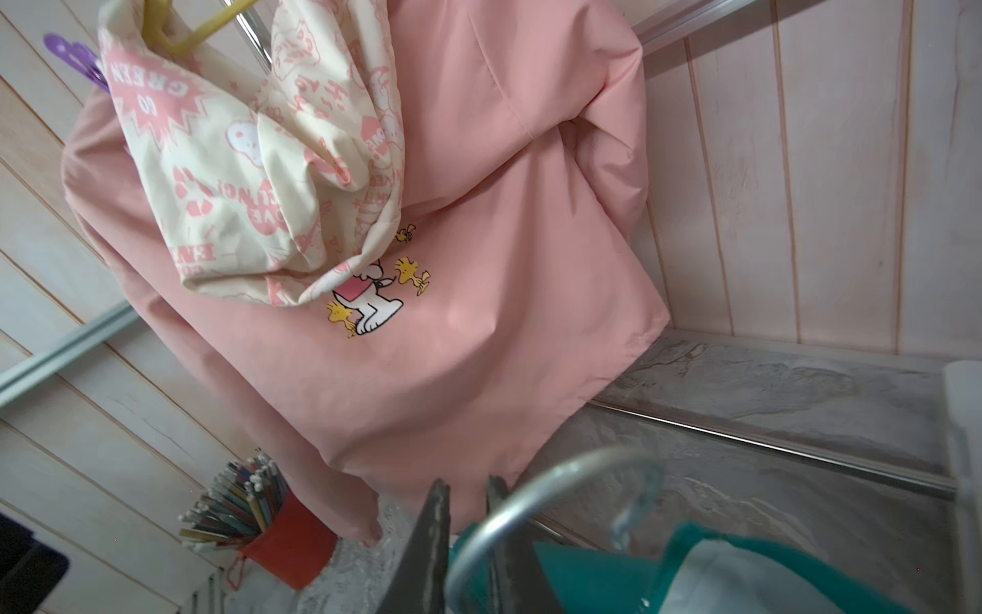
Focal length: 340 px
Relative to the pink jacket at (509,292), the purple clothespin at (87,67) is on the left in the image.
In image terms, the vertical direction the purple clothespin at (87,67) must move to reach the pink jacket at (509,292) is down.
